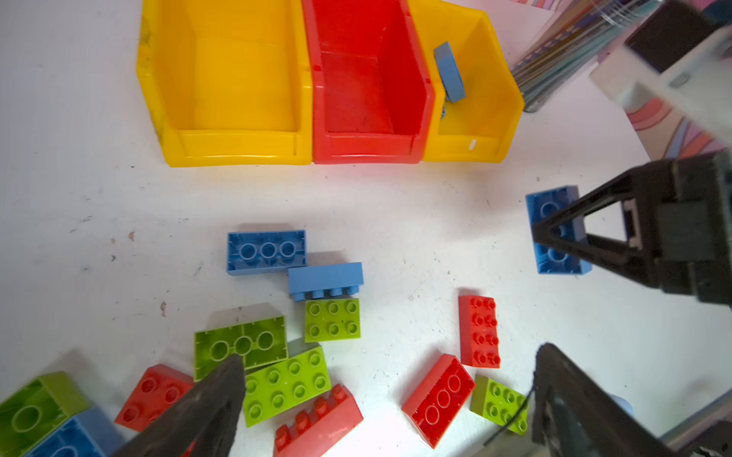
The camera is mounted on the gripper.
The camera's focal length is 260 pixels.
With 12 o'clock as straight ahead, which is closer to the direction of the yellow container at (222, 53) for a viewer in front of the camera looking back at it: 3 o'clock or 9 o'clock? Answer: 3 o'clock
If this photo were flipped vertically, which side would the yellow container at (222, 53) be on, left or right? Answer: Left
